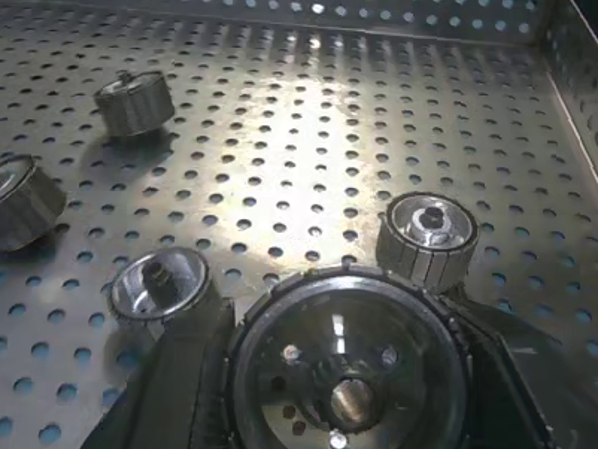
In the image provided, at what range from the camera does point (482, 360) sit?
0.082m

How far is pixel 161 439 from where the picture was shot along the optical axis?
0.065 metres

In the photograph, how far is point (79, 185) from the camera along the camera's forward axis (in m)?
0.268

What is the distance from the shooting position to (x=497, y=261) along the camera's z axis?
24.4 centimetres

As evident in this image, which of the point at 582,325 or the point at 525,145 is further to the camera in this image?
the point at 525,145

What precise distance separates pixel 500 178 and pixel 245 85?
0.151 meters

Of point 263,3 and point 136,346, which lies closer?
point 136,346

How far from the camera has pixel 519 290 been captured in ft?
0.764

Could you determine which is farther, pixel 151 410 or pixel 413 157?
pixel 413 157

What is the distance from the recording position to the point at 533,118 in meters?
0.332

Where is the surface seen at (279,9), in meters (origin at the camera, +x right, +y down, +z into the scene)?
(-0.014, -0.146, 0.411)

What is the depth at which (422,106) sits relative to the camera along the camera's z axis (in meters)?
0.335

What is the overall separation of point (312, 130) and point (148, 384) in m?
0.247

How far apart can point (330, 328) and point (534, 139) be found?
0.260 metres

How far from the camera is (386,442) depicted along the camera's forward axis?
86mm

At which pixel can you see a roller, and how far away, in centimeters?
[348,397], 8.7 centimeters

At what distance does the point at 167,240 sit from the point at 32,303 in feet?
0.194

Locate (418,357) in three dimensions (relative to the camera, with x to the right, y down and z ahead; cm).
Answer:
(1.8, 2.0, 8.8)
